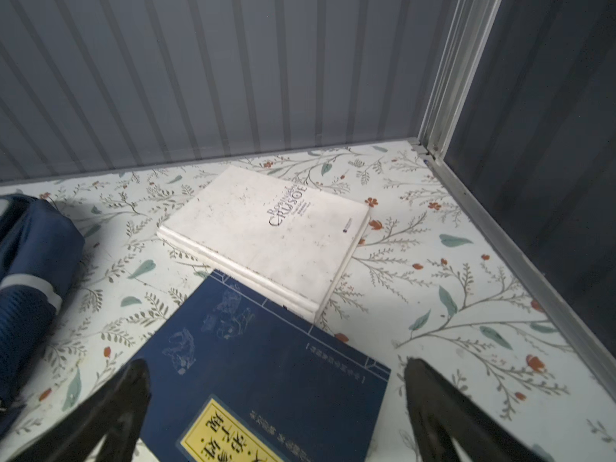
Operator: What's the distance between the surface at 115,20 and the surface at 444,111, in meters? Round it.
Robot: Looks like 0.50 m.
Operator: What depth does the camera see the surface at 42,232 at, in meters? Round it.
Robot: The camera is 0.24 m from the surface at 42,232.
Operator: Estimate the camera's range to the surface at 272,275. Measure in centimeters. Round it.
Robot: It's about 26 cm away.
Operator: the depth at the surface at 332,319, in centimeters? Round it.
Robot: Depth: 25 cm.
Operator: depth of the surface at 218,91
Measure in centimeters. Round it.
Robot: 40 cm or so.
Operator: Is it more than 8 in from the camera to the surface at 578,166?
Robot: yes
